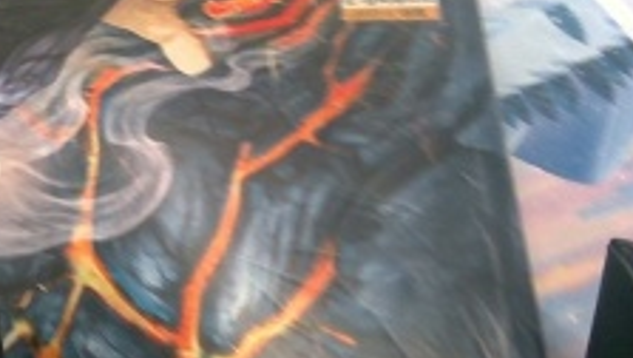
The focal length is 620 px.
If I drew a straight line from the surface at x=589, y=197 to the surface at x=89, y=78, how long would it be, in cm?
Best guess: 9.9 centimetres.
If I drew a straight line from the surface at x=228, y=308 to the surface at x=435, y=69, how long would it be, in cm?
Best guess: 6.8 centimetres.
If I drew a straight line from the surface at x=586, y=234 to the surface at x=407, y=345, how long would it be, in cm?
Best guess: 4.8 centimetres.
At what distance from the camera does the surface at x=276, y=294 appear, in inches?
Around 3.6 inches.
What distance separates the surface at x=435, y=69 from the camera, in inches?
It's roughly 5.1 inches from the lens.
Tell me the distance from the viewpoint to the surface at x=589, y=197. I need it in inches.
I'd say 4.8 inches.
